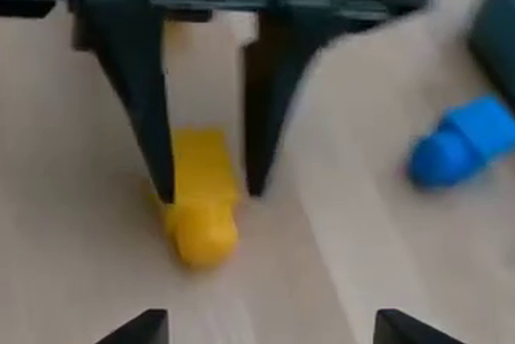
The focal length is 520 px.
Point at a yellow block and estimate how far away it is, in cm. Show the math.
Location: (197, 217)
Edges: (201, 130), (201, 267)
Size in the image = 267 - 130 = 137 px
True size: about 6.4 cm
Distance = focal length * true size / size in the image = 520 * 6.4 / 137 = 24.3 cm
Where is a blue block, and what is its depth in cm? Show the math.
Location: (478, 133)
Edges: (410, 175), (507, 113)
Size in the image = sqrt((507 - 410)^2 + (175 - 113)^2) = 115 px
True size: about 6.5 cm
Distance = focal length * true size / size in the image = 520 * 6.5 / 115 = 29.4 cm
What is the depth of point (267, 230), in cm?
26.2
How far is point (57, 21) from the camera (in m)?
0.296
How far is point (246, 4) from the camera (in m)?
0.206
